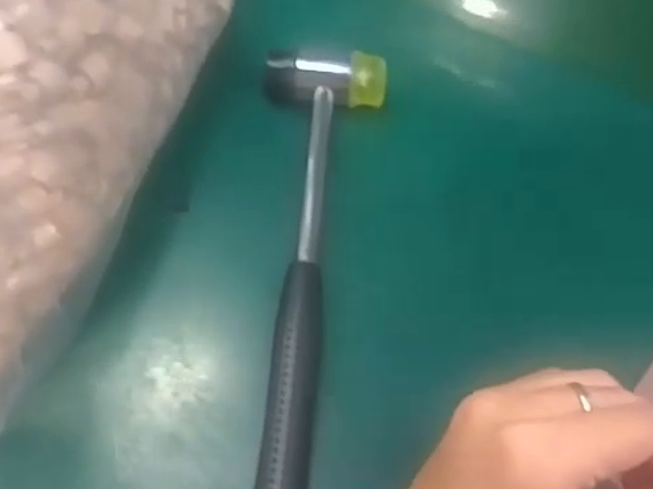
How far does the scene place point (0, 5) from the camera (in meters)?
0.312

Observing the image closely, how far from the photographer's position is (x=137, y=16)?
1.225ft

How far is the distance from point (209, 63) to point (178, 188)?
0.078 meters

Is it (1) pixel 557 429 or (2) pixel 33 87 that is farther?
(2) pixel 33 87

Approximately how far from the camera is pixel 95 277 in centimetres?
37.5

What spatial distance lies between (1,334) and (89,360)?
1.89 inches

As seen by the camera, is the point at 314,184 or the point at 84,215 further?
the point at 314,184

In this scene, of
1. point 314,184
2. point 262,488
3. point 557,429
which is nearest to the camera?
point 557,429

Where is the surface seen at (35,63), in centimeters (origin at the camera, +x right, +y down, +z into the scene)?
(-11.9, -7.4, 31.9)

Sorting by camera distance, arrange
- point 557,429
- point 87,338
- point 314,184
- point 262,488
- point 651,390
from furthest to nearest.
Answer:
point 314,184
point 87,338
point 262,488
point 651,390
point 557,429

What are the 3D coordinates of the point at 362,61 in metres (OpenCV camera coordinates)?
(0.020, -0.104, 0.449)

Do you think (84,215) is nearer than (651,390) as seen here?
No

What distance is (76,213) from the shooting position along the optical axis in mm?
357

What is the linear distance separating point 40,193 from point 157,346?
0.325ft

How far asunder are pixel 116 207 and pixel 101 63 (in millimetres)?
71

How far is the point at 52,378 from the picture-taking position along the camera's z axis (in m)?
0.366

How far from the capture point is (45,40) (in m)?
0.320

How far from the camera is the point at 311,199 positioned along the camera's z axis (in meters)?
0.409

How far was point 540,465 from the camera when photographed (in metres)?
0.219

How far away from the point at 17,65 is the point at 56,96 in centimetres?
2.0

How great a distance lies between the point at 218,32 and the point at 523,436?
315 mm

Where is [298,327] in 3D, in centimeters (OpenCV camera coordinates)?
(-1.3, 4.0, 37.1)

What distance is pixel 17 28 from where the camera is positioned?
0.315 m
